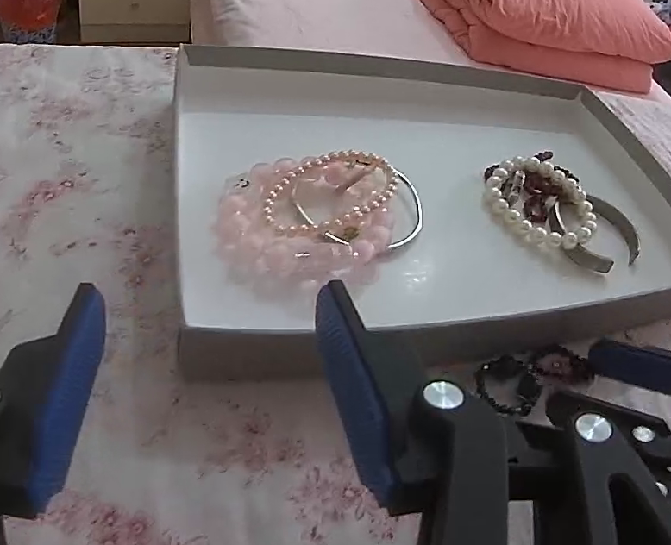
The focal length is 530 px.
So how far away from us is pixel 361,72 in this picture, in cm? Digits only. 33.2
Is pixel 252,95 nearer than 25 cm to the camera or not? No.
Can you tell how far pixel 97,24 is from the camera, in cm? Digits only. 164.7
